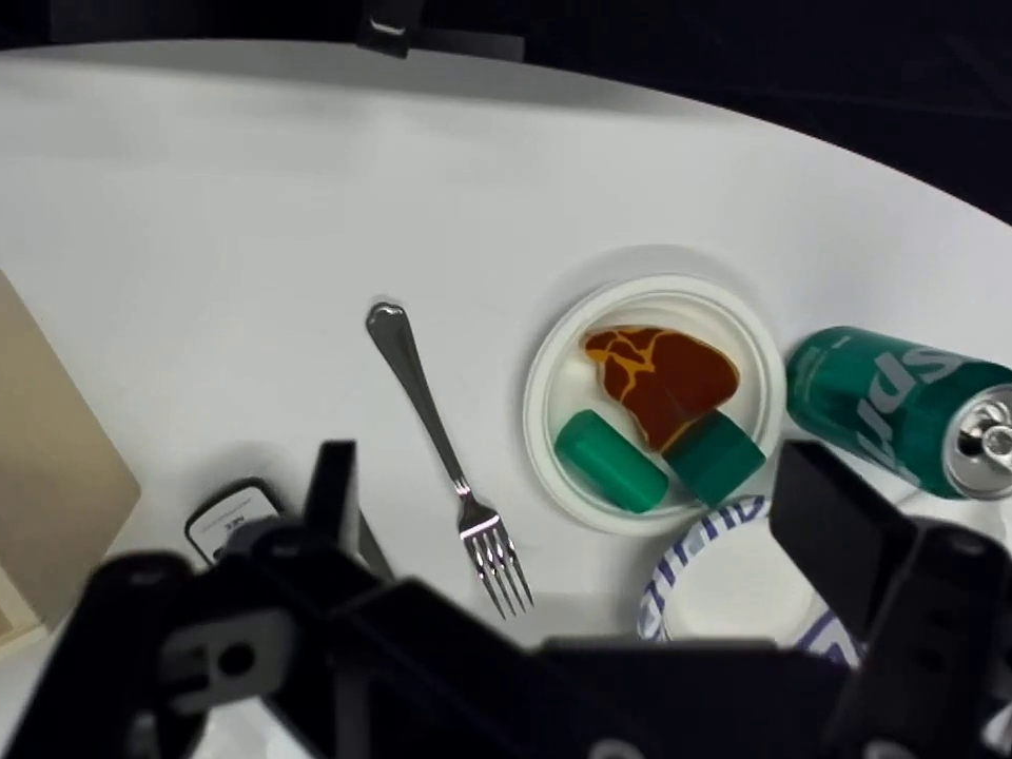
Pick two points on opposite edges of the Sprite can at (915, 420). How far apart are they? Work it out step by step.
Physical size ≈ 6.5 cm
Edge pixels: (902, 477), (934, 348)
Size in pixels = √((934 − 902)² + (477 − 348)²) = 133 px
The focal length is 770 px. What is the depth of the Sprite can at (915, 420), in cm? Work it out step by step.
Depth = focal length × physical size ÷ size in pixels = 770 × 6.5 ÷ 133 = 37.6 cm
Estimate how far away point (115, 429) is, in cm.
41.3
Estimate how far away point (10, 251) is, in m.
0.39
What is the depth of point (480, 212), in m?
0.41
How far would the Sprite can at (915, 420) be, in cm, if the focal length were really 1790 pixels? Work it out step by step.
Depth = focal length × physical size ÷ size in pixels = 1790 × 6.5 ÷ 133 = 87.5 cm
